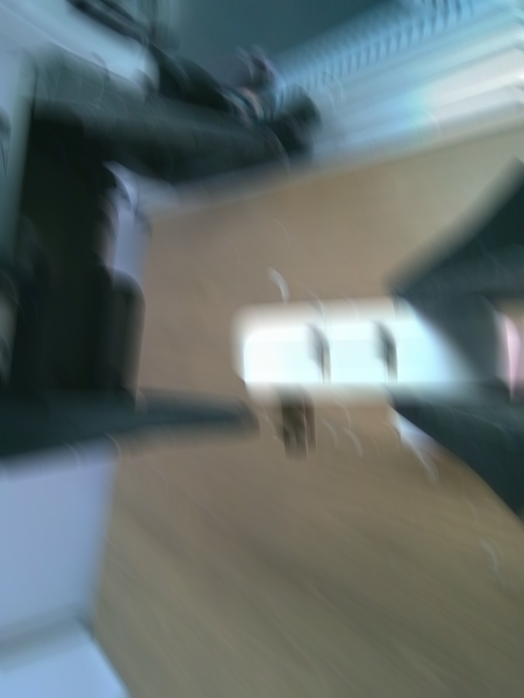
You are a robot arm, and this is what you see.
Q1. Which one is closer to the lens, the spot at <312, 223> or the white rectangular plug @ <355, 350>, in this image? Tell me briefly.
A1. The white rectangular plug @ <355, 350> is closer to the camera.

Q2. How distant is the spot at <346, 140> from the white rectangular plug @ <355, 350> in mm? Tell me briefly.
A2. Around 398 mm, point to point.

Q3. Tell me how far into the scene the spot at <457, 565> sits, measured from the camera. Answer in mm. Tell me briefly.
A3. About 301 mm.

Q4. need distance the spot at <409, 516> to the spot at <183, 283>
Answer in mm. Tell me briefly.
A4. Best guess: 419 mm.

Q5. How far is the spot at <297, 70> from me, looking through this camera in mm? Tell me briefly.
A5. The depth is 473 mm.

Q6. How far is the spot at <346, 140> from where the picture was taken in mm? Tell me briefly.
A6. 416 mm or so.

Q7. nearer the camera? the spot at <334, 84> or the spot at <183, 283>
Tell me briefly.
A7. The closer one is the spot at <334, 84>.

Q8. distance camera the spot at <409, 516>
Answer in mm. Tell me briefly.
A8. 330 mm, roughly.

